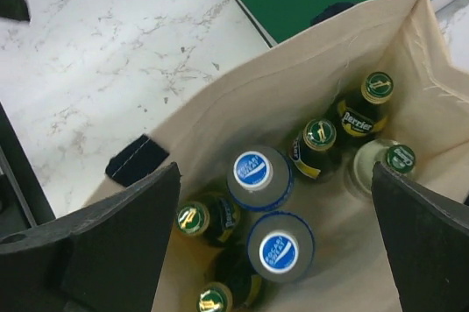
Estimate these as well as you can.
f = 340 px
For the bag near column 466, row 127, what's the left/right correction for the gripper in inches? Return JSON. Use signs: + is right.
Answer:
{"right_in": 6}
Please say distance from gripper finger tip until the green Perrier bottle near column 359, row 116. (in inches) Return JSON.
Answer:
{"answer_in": 9}
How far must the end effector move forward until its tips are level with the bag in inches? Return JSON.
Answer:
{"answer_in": 4}
